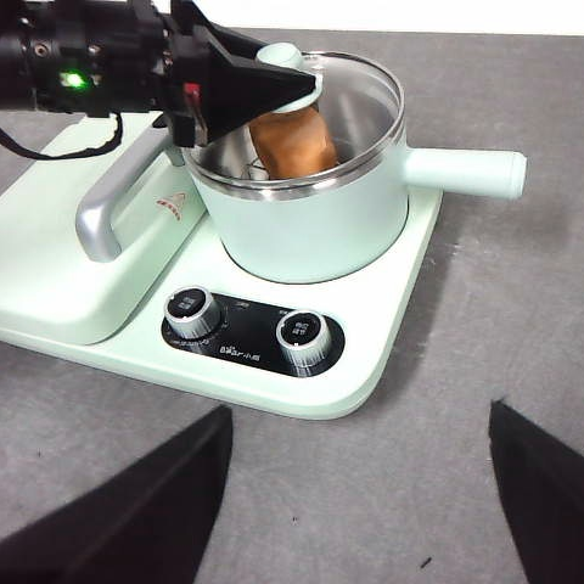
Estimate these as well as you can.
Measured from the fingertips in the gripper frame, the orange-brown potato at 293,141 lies 44 millimetres left, 31 millimetres up and 282 millimetres forward.
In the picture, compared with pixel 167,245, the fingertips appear lower.
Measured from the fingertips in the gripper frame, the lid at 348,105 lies 7 millimetres left, 52 millimetres up and 335 millimetres forward.
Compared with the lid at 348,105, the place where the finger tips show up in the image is lower.
